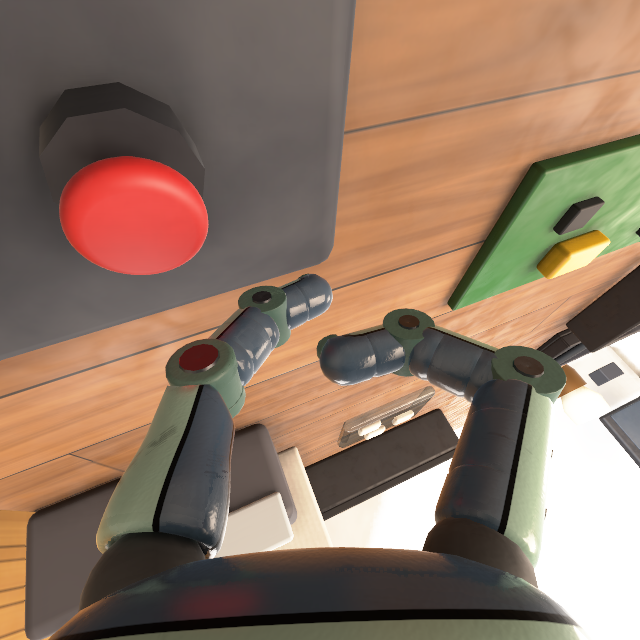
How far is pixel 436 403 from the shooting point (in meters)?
1.01

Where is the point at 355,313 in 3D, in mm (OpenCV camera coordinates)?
(34, -6, 327)

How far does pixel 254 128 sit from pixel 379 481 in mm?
1030

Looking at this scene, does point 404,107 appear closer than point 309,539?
Yes

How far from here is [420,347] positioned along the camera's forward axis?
0.07 metres

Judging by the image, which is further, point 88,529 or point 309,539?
point 309,539

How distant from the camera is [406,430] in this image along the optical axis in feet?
3.42

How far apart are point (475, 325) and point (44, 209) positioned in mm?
533

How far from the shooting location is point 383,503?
2.77 m

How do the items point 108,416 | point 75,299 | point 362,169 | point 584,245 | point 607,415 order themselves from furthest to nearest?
1. point 607,415
2. point 584,245
3. point 108,416
4. point 362,169
5. point 75,299

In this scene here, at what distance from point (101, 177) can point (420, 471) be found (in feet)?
3.56

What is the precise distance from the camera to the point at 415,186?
217 millimetres

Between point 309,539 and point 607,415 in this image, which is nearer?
point 309,539

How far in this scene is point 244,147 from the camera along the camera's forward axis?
95 mm

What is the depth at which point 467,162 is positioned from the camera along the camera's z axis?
218mm

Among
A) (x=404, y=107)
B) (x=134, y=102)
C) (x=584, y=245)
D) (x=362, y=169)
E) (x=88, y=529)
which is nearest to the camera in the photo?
(x=134, y=102)

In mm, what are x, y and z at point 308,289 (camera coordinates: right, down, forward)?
(-3, -8, 83)

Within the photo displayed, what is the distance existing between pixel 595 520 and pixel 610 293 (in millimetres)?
3177

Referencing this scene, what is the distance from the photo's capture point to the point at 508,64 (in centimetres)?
17.2

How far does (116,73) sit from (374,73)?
0.383ft

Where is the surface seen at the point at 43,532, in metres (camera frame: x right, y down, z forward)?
(-0.320, 0.246, 0.392)

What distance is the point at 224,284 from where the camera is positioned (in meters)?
0.14

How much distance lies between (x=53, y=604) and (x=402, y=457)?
0.84 meters
